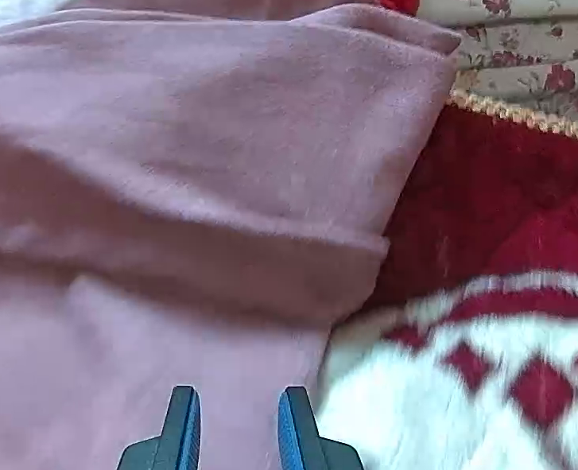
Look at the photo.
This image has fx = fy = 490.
<question>The spot at (186, 188): more than 10 cm from the lens or not? Answer yes or no.</question>
<answer>Yes.</answer>
<question>The spot at (241, 338): more than 40 cm from the lens or not? Answer yes or no.</question>
<answer>No.</answer>
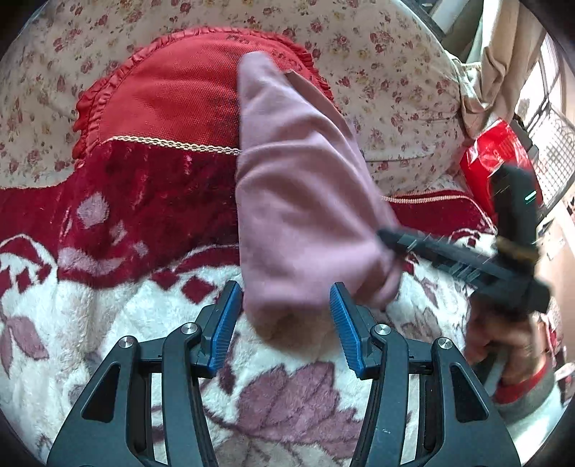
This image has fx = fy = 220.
<question>The spot at (97, 272): more than 30 cm from the lens or not? Answer yes or no.</question>
<answer>No.</answer>
<question>The spot at (459, 208): more than 20 cm from the lens or not? Answer yes or no.</question>
<answer>Yes.</answer>
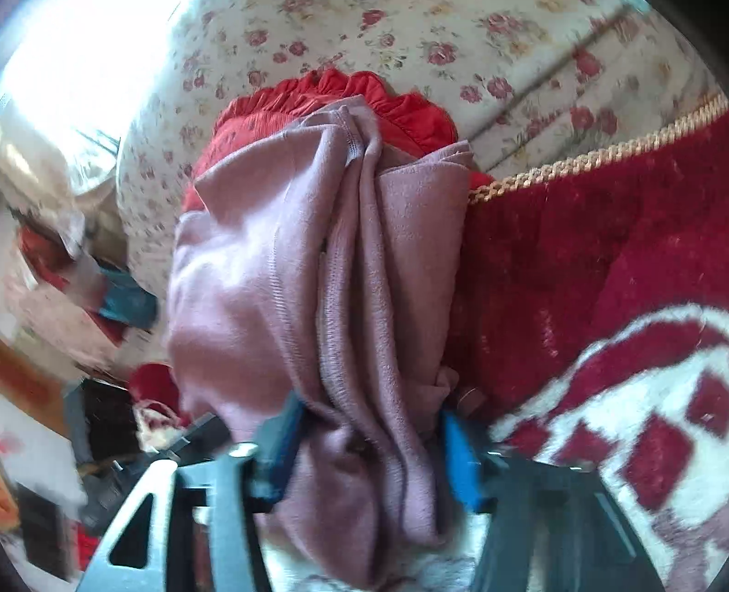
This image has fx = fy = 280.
<question>The spot at (259, 189): more than 8.1 cm from the lens or not? Answer yes or no.</question>
<answer>Yes.</answer>
<question>The spot at (147, 424): more than 110 cm from the lens or not? Answer yes or no.</question>
<answer>No.</answer>
